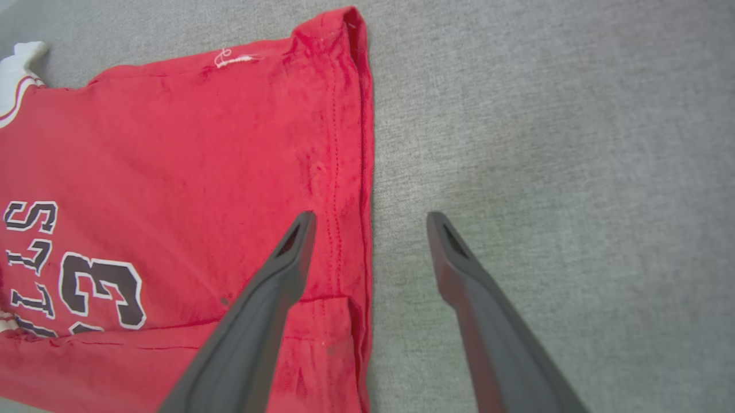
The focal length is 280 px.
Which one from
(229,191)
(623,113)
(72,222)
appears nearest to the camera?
(623,113)

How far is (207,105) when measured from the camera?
170 mm

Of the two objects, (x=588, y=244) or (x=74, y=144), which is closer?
(x=588, y=244)

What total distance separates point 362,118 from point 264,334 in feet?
0.356

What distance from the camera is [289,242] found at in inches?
3.61

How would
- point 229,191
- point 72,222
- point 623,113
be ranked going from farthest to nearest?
point 72,222 → point 229,191 → point 623,113

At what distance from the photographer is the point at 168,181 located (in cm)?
17.3

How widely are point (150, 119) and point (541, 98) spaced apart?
227mm

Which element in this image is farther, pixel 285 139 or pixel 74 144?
pixel 74 144

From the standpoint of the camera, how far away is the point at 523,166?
4.88 inches

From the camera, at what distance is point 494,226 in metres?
0.126

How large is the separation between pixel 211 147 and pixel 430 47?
136mm

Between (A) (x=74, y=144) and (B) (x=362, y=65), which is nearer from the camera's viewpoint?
(B) (x=362, y=65)

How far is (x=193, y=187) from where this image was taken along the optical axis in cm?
16.9

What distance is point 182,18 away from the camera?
0.618ft

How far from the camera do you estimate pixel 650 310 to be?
11.1 cm

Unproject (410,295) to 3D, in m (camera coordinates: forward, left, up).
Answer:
(0.134, -0.022, -0.043)

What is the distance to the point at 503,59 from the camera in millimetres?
129

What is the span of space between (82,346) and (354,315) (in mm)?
198

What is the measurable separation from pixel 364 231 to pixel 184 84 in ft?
0.493

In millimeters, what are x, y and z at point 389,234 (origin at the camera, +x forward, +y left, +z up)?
(136, -12, -14)

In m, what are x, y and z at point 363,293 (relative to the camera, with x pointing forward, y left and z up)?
(0.135, 0.001, -0.043)

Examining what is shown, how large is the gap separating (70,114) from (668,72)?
36.4 cm
